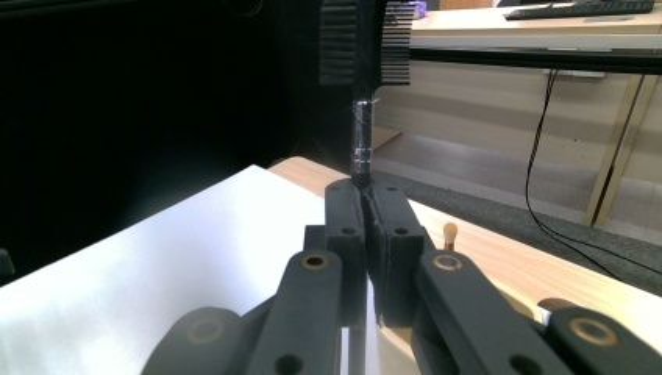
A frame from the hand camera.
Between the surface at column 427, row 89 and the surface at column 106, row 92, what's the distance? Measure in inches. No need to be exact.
~49 inches.
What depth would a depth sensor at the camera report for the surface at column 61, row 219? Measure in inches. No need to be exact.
~42 inches.
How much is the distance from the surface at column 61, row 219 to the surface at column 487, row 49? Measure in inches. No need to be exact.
~55 inches.
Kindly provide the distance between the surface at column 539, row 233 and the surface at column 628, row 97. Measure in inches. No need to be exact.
~23 inches.
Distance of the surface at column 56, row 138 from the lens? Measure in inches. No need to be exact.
~39 inches.
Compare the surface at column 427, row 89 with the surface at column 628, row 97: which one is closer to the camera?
The surface at column 628, row 97.
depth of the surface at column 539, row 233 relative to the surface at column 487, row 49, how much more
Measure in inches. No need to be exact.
~18 inches.
